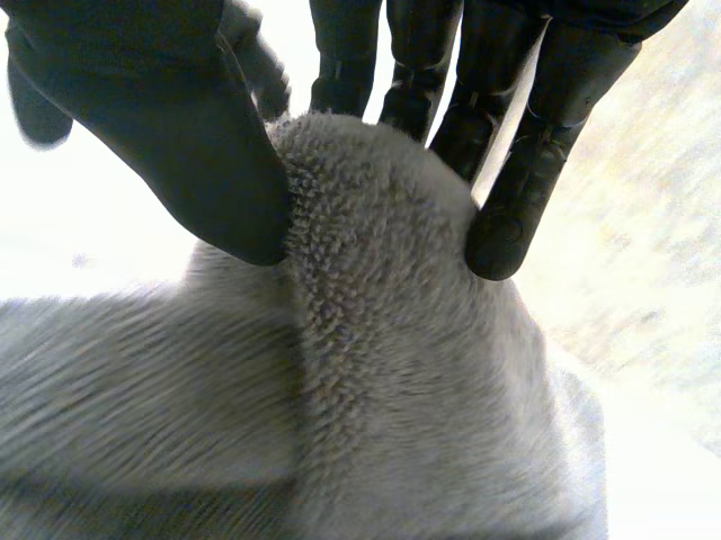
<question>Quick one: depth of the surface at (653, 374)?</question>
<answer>about 519 millimetres</answer>
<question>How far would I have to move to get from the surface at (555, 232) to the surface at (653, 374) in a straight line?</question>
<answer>about 226 millimetres</answer>
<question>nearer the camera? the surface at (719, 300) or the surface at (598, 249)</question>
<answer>the surface at (719, 300)</answer>
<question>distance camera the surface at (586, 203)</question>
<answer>about 619 millimetres</answer>
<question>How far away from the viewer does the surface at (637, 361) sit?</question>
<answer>about 535 millimetres</answer>
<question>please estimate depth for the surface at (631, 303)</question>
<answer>about 552 millimetres</answer>
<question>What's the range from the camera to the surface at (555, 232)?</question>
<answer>about 646 millimetres</answer>
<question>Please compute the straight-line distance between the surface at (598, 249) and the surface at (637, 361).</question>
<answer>about 152 millimetres</answer>
